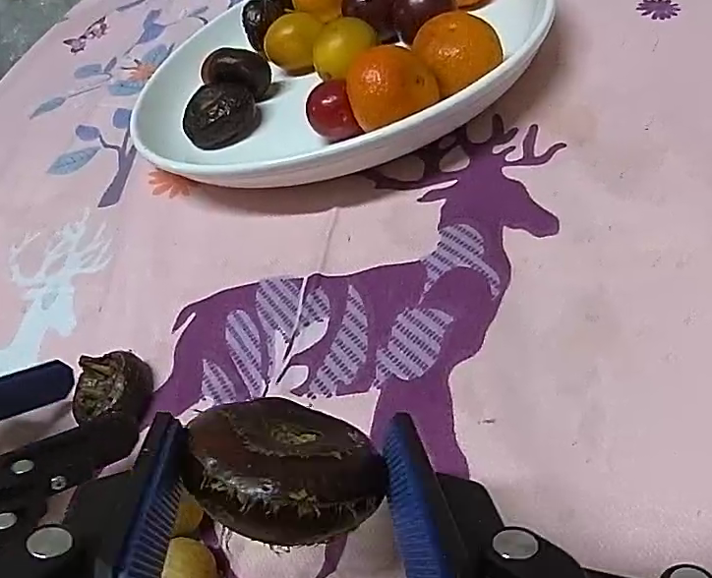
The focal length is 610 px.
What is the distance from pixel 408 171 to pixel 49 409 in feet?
0.64

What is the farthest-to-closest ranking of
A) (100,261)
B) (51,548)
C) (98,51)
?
1. (98,51)
2. (100,261)
3. (51,548)

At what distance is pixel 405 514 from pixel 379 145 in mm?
171

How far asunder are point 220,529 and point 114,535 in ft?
0.39

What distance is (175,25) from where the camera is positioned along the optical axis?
50.7cm

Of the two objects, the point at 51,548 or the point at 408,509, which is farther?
the point at 408,509

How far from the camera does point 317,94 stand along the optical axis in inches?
11.05

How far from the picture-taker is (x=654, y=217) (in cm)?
20.6

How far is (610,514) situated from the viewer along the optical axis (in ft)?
0.49

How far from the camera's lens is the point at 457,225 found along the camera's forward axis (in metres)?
0.24

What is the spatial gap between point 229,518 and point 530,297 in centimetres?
13.5

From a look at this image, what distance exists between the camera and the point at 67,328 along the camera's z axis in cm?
28.1

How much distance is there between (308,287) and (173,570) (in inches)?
4.82

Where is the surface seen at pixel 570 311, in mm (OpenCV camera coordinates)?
(72, 8, 195)

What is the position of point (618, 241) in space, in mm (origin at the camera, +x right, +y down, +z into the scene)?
(96, -17, 206)

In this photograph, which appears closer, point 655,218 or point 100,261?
point 655,218

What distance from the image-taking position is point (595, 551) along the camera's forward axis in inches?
5.66

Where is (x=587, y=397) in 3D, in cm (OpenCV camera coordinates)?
(7.1, 3.3, 17.4)

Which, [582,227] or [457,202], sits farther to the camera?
[457,202]

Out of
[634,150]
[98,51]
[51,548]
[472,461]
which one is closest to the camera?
[51,548]

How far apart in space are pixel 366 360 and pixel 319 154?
0.282ft

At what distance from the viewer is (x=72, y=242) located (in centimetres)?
33.2

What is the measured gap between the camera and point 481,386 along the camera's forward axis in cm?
18.9
